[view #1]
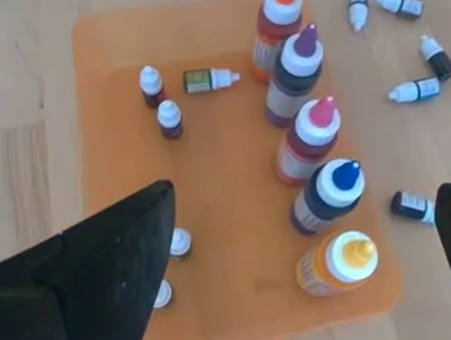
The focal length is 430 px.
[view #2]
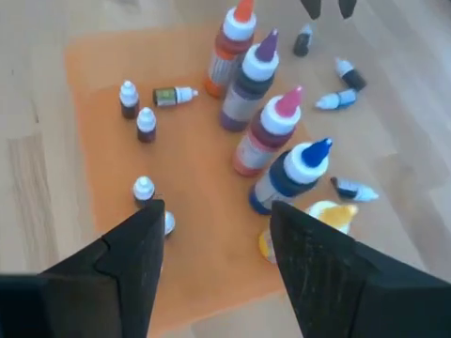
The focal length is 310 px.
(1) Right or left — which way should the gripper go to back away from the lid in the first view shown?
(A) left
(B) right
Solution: A
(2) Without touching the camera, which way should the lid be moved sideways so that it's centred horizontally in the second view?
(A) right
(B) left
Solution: A
